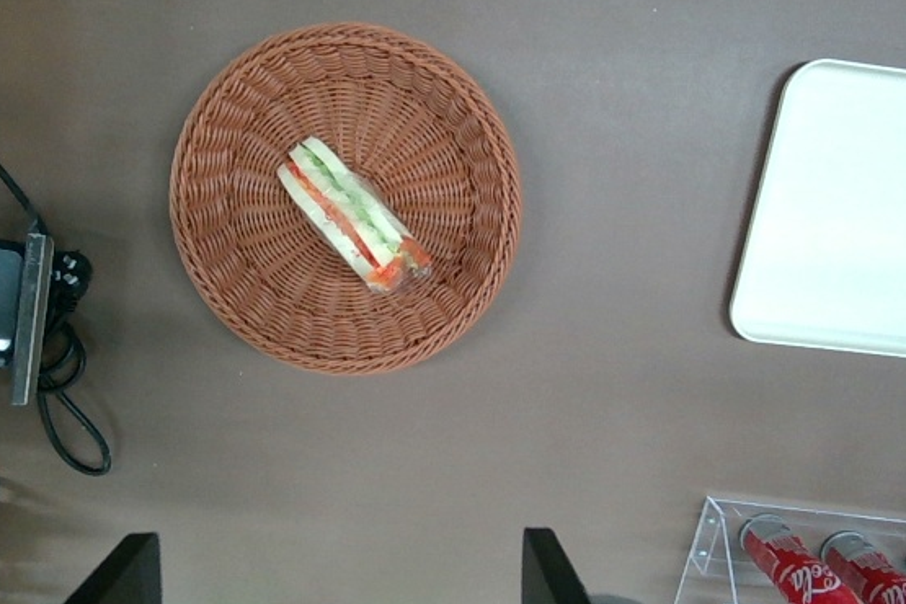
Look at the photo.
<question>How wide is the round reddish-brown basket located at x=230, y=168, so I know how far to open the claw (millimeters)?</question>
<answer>293 mm</answer>
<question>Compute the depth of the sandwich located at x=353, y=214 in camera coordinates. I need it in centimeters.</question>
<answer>49.9 cm</answer>
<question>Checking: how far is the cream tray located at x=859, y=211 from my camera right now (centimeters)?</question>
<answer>59.8 cm</answer>
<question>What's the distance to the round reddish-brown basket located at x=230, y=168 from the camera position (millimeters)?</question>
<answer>555 mm</answer>
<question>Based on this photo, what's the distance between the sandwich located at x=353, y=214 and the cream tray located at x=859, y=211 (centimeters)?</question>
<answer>47.9 cm</answer>
